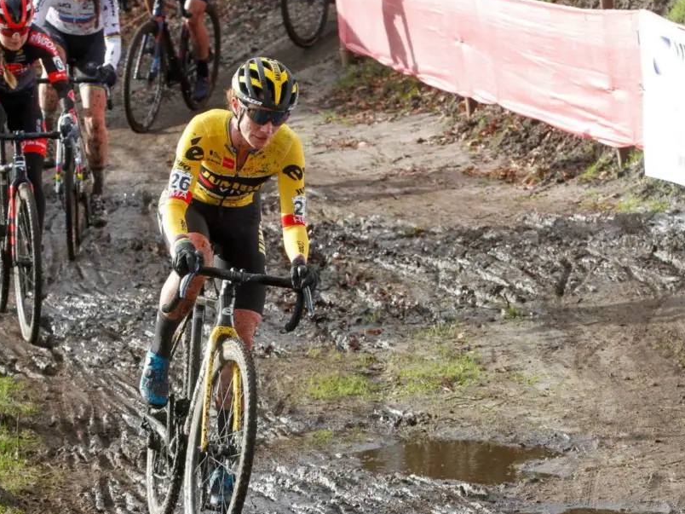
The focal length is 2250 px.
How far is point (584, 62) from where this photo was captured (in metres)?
22.6

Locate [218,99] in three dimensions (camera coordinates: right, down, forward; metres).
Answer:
(-1.68, -2.14, 30.48)

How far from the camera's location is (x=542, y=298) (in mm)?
17960

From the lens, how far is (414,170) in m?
24.9

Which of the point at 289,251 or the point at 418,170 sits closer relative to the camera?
the point at 289,251

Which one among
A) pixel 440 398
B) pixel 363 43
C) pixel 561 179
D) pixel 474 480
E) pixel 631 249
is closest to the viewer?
pixel 474 480

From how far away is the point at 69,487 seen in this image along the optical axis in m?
13.0

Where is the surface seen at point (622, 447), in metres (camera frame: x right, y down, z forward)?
(1.63, 1.11, 13.14)

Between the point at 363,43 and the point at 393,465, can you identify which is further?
the point at 363,43

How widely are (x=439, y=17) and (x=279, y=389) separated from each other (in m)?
12.4

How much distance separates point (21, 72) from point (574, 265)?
4.86 m

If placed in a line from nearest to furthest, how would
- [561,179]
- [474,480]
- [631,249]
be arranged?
1. [474,480]
2. [631,249]
3. [561,179]

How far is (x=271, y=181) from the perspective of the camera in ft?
83.1

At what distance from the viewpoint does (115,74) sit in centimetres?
2088

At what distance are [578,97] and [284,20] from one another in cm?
925

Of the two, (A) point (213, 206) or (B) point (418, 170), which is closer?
(A) point (213, 206)

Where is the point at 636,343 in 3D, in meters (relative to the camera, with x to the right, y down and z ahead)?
(2.09, 0.61, 16.09)

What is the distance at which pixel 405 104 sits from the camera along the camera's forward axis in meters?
29.3

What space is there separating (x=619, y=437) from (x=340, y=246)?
755cm

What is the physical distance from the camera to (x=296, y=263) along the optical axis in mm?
10537

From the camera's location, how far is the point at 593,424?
45.3 feet

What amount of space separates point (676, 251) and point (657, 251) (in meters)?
0.22

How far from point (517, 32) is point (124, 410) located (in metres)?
10.4
